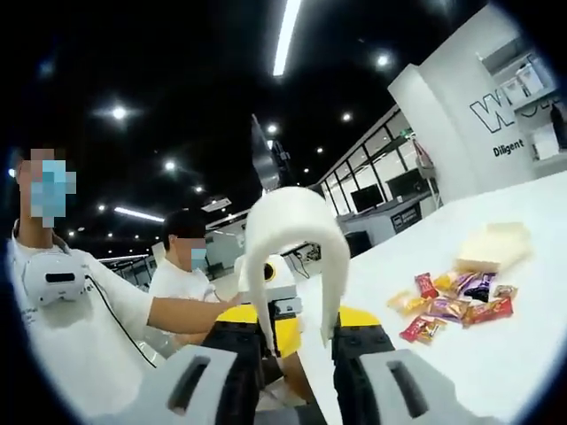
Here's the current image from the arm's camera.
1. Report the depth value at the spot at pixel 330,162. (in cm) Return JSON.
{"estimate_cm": 502.2}
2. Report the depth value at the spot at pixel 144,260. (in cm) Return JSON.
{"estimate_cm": 432.8}
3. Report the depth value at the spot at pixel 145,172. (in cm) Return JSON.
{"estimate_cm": 251.8}
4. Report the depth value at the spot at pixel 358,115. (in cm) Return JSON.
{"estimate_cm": 331.5}
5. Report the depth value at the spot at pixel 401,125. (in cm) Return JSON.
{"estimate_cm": 282.9}
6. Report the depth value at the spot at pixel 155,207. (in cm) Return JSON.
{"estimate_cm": 374.1}
